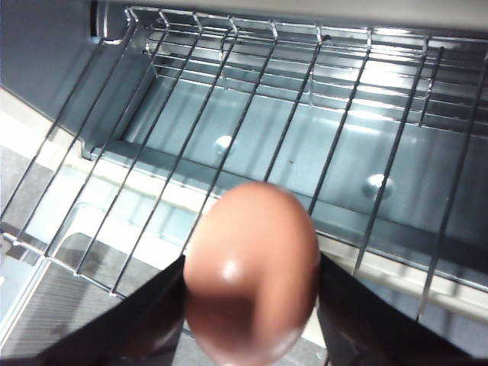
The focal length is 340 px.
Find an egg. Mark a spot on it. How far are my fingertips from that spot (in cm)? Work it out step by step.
Where the fingertips would meet: pixel (252, 264), depth ≈ 12.3 cm
Egg: pixel (252, 268), depth ≈ 8.9 cm
Forward = object depth - fingertip depth = 8.9 - 12.3 = -3.4 cm
Right of the fingertips ≈ 0.0 cm
Down from the fingertips ≈ -0.7 cm
Distance = sqrt(forward^2 + right^2 + down^2) = sqrt((-3.4)^2 + 0.0^2 + (-0.7)^2) = 3.5 cm
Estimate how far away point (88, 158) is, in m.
0.23
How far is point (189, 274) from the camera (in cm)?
9.7
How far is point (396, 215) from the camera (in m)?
0.18
